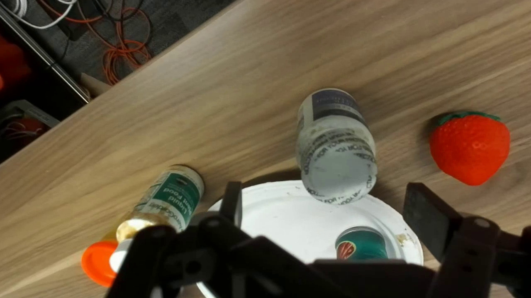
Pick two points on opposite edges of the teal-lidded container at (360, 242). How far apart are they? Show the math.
Real size ≈ 4.3 cm
Opposite edges: (335, 244), (384, 242)
Size in pixels = √((384 − 335)² + (244 − 242)²) = 49 px
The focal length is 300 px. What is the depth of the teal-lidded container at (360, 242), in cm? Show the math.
Distance from the camera = focal length × real size ÷ size in pixels = 300 × 4.3 ÷ 49 = 26.3 cm
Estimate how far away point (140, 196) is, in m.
0.29
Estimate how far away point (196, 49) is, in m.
0.22
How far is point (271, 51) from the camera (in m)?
0.22
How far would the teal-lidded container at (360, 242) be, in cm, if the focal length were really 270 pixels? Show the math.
Distance from the camera = focal length × real size ÷ size in pixels = 270 × 4.3 ÷ 49 = 23.7 cm
